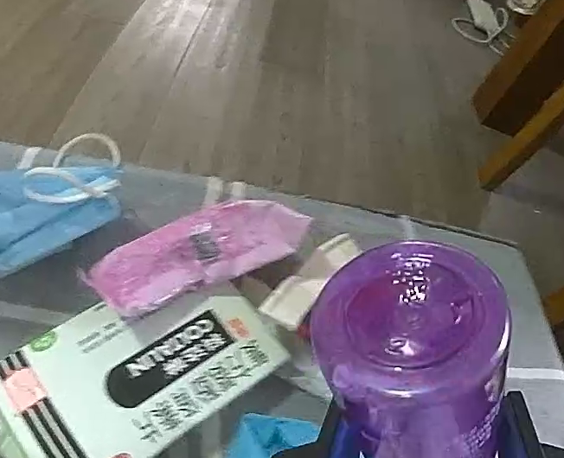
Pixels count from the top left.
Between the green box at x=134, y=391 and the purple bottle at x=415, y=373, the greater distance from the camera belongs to the green box.
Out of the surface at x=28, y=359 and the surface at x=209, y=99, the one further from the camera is the surface at x=209, y=99.
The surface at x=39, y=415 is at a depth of 19 cm.
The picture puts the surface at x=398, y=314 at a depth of 9 cm.
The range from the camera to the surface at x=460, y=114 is 99 cm.
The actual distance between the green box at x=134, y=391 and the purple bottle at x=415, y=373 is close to 16 cm.
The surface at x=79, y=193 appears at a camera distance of 25 cm.
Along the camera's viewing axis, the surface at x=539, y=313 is 34 cm out.
